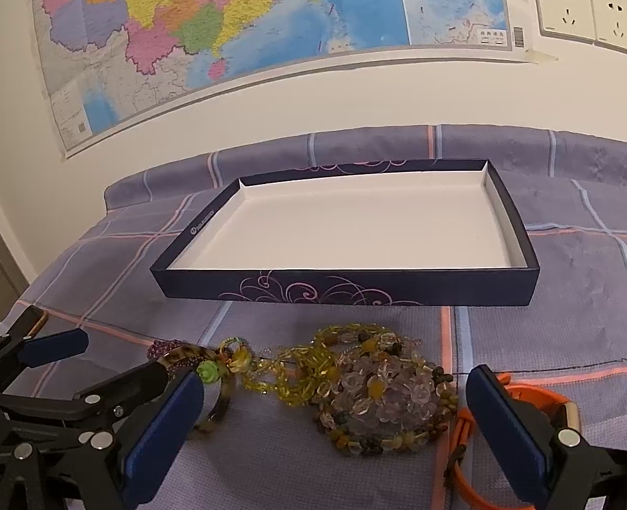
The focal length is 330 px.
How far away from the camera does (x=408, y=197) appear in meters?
0.323

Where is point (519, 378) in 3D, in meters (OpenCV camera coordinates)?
(0.111, 0.065, 0.141)

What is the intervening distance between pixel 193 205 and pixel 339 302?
0.297m

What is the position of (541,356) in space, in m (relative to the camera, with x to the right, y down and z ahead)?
(0.130, 0.056, 0.147)

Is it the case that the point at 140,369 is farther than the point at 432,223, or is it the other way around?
the point at 432,223

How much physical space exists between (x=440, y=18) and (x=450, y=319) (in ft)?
1.200

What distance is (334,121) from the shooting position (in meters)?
0.437

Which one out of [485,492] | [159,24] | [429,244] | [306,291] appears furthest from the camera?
[159,24]

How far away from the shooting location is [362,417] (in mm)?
135

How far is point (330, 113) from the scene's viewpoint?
0.431 meters

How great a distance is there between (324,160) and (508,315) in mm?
336

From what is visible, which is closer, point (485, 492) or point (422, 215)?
point (485, 492)

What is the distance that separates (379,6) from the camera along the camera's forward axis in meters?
0.321

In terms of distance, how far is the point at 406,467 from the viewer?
4.84 inches

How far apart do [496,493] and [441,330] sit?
10.5 cm

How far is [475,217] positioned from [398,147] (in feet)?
0.578

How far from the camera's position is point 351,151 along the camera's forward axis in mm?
429

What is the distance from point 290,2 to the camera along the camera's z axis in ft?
1.125

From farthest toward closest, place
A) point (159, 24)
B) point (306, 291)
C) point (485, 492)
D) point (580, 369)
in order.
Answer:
point (159, 24) > point (306, 291) > point (580, 369) > point (485, 492)

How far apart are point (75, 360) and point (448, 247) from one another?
1.123ft

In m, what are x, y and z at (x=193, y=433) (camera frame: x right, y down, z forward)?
(-0.071, 0.102, 0.160)

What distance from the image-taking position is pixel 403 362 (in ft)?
0.509

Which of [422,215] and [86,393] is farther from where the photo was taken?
[422,215]
